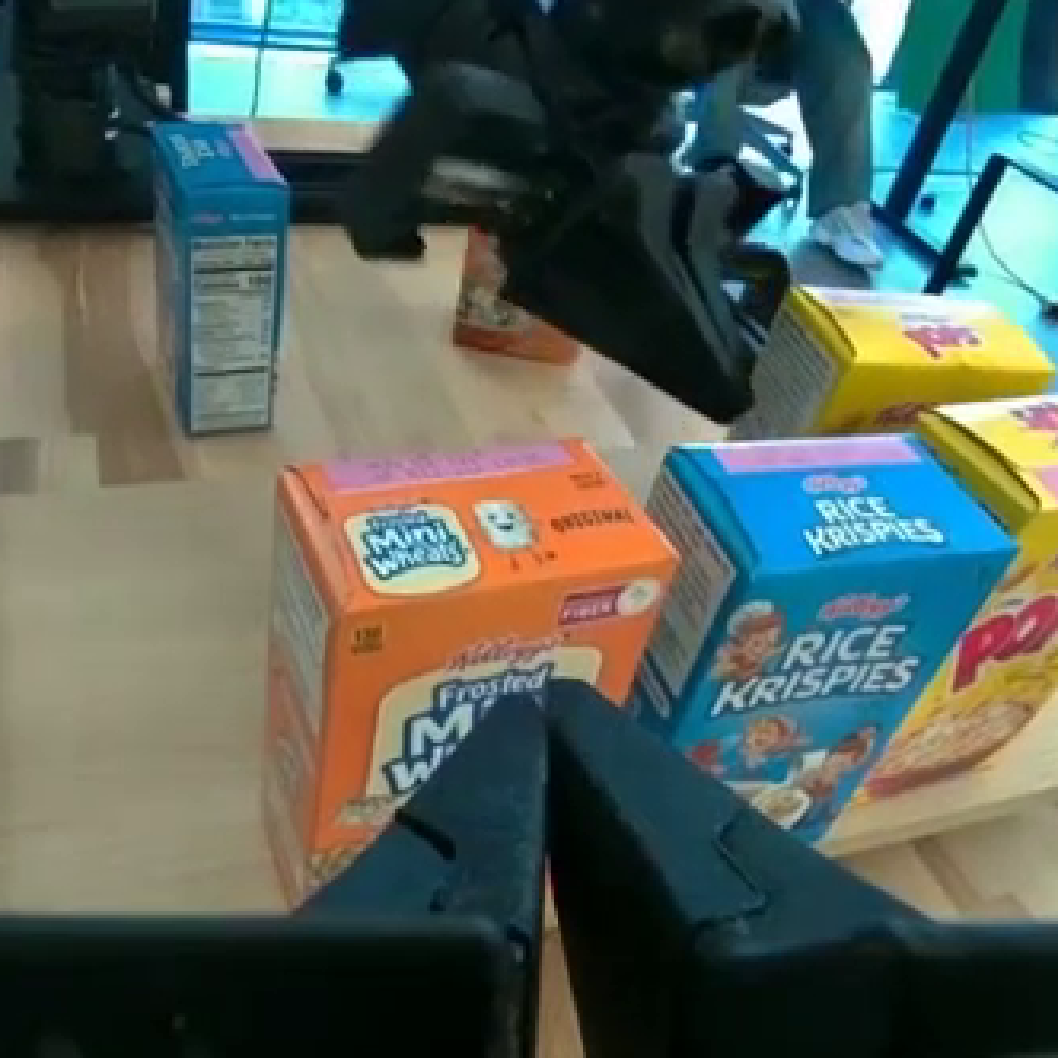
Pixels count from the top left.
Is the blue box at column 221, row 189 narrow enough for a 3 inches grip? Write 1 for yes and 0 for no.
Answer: 1
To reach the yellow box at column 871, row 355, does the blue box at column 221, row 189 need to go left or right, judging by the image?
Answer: right
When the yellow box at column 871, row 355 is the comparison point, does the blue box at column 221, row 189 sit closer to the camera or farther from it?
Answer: farther
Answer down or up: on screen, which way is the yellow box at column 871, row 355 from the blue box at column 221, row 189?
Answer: down
